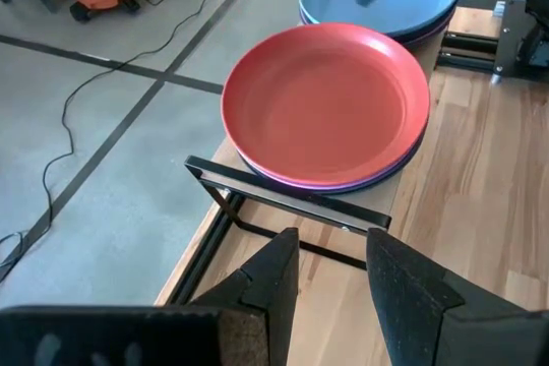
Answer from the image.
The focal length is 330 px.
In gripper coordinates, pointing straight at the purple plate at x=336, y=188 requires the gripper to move down.
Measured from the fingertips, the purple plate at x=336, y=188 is 17.5 centimetres away.
